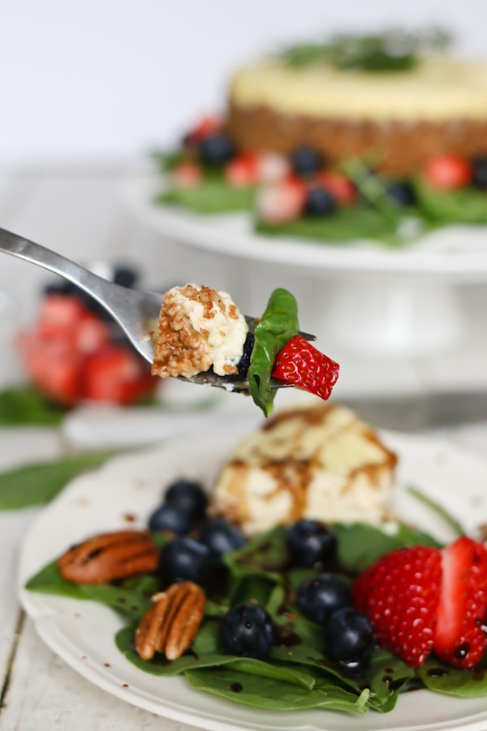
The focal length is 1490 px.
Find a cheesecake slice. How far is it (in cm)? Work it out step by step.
Position in the image: (307, 472)
Edges: (214, 488), (396, 457)
Size in pixels = √((396 − 214)² + (488 − 457)²) = 185 px
Real size ≈ 6.2 cm
Depth = focal length × real size ÷ size in pixels = 1490 × 6.2 ÷ 185 = 49.9 cm
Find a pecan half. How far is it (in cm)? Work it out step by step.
Position in the image: (109, 557)
Edges: (58, 568), (157, 548)
Size in pixels = √((157 − 58)² + (568 − 548)²) = 101 px
Real size ≈ 3.1 cm
Depth = focal length × real size ÷ size in pixels = 1490 × 3.1 ÷ 101 = 45.7 cm
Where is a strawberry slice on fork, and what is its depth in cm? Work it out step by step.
Position in the image: (306, 367)
Edges: (279, 351), (334, 385)
Size in pixels = √((334 − 279)² + (385 − 351)²) = 65 px
Real size ≈ 1.8 cm
Depth = focal length × real size ÷ size in pixels = 1490 × 1.8 ÷ 65 = 41.3 cm
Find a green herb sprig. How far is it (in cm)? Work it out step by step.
Position in the image: (369, 49)
Edges: (282, 58), (450, 41)
Size in pixels = √((450 − 282)² + (58 − 41)²) = 169 px
Real size ≈ 8.6 cm
Depth = focal length × real size ÷ size in pixels = 1490 × 8.6 ÷ 169 = 75.8 cm
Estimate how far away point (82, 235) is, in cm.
88.5
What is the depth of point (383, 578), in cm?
43.8
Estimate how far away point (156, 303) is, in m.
0.435
